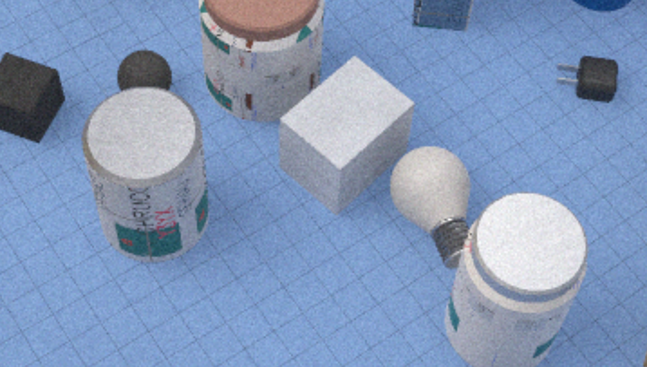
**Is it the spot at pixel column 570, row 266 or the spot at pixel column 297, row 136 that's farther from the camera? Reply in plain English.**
Depth comparison of the spot at pixel column 570, row 266 and the spot at pixel column 297, row 136: the farther is the spot at pixel column 297, row 136.

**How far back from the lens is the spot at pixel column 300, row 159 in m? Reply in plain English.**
Seen from the camera, the spot at pixel column 300, row 159 lies at a depth of 0.858 m.

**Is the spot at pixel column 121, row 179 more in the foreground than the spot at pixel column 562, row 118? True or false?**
True

